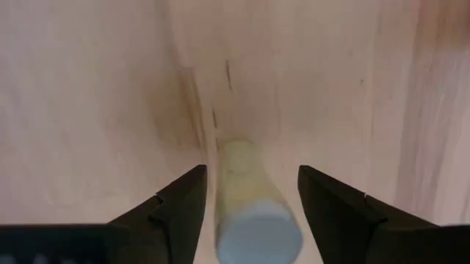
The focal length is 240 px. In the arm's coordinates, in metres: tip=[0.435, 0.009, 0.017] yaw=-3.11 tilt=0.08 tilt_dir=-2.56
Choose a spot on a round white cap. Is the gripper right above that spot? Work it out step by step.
Round white cap: pixel (252, 213)
Going straight down, the gripper lands at: (256, 173)
Gap right in the picture ~ -0.009 m
Gap up in the picture ~ 0.011 m (as if seen from straight overhead; perspective puts the point's pixel below the landing spot)
Picture right, in the arm's axes = (cos(yaw), sin(yaw)) = (cos(-3.11), sin(-3.11)) = (-1.000, -0.032)
Picture up, in the arm's axes = (-sin(yaw), cos(yaw)) = (0.032, -1.000)
Move = gap right * picture right + gap up * picture up = -0.009 * (-1.000, -0.032) + 0.011 * (0.032, -1.000) = (0.009, -0.011) m
Target = tip + move = (0.435, 0.009) + (0.009, -0.011) = (0.444, -0.002) m
Length of the move = sqrt(0.009**2 + (-0.011)**2) = 0.014 m
Lined up (within 0.02 m)? 0.014 < 0.02, so yes
